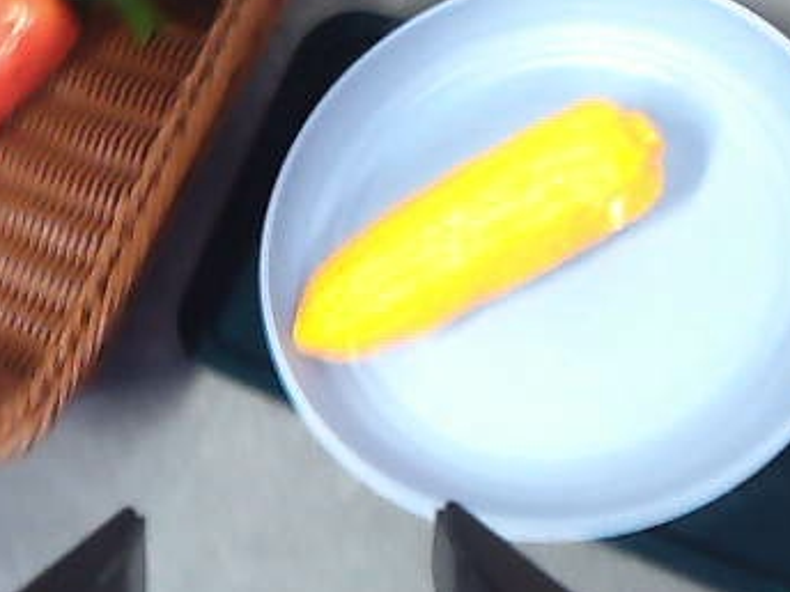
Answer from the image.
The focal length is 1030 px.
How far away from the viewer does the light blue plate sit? 33.9 cm
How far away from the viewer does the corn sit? 32.7 cm
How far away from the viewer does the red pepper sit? 43.3 cm
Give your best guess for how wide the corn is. 4.3 cm
